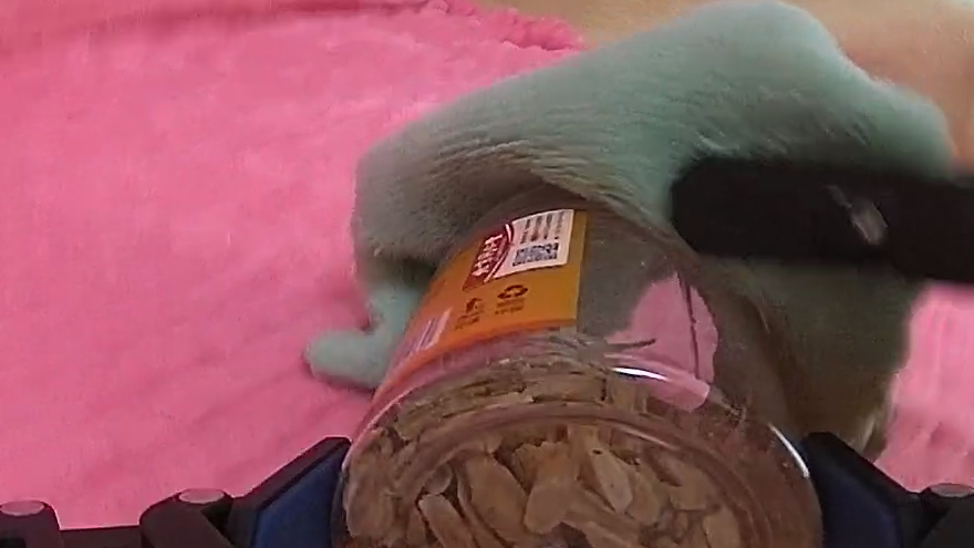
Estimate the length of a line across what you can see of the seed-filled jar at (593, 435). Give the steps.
True size ≈ 5.9 cm
Edges: (361, 428), (789, 442)
Apparent size = √((789 - 361)² + (442 - 428)²) = 428 px
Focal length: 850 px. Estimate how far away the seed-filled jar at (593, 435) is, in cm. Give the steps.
Depth = focal length × true size / apparent size = 850 × 5.9 / 428 = 11.7 cm
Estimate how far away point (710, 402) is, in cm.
11.2
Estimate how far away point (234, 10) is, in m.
0.472
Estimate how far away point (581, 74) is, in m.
0.180
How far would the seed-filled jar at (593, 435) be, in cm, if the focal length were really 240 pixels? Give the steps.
Depth = focal length × true size / apparent size = 240 × 5.9 / 428 = 3.3 cm
